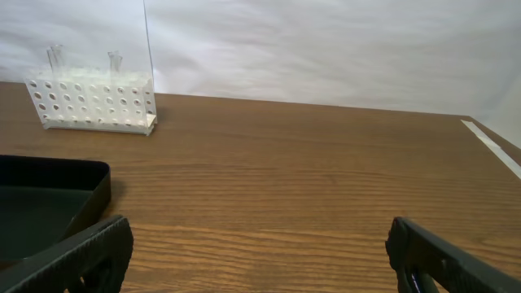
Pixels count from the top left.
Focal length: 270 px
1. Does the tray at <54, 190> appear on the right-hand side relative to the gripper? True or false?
false
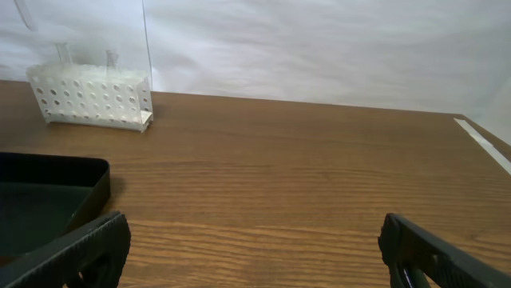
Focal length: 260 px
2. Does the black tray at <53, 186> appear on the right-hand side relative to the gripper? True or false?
false
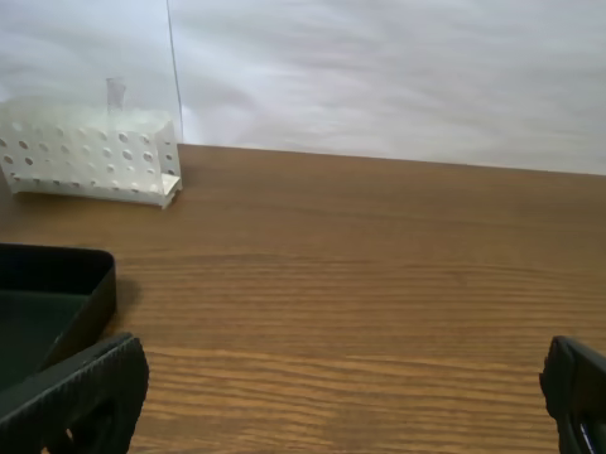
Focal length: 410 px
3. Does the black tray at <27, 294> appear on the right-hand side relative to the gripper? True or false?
false
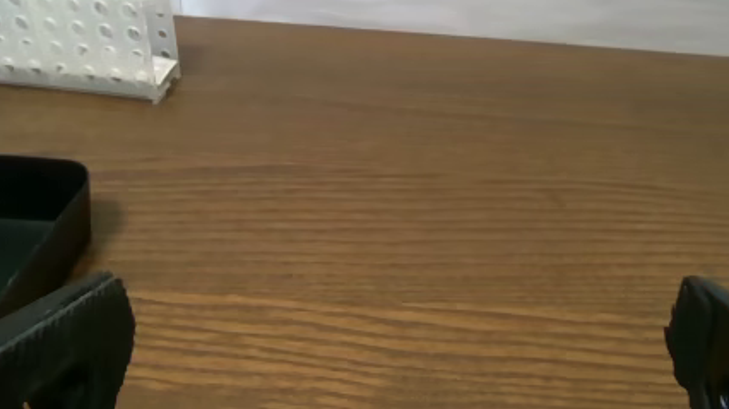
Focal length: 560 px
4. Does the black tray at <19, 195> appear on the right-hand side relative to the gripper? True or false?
false
